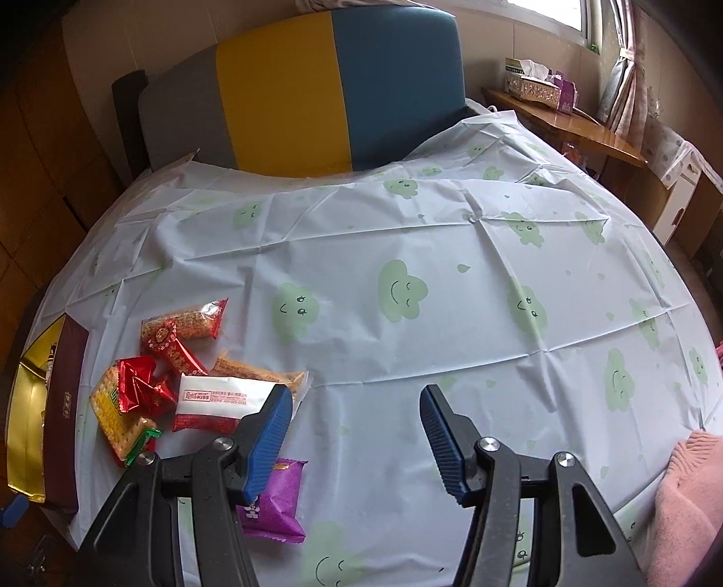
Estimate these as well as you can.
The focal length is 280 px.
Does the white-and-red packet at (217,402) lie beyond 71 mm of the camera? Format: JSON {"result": true}
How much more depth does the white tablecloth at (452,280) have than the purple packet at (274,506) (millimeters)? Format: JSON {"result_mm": 115}
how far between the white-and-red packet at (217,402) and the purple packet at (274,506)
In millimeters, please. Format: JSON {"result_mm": 78}
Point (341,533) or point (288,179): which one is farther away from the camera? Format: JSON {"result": "point (288,179)"}
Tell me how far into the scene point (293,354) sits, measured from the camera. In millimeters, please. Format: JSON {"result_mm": 223}
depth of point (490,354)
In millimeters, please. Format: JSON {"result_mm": 204}
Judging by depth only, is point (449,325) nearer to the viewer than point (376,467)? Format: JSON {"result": false}
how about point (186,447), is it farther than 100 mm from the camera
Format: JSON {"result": true}
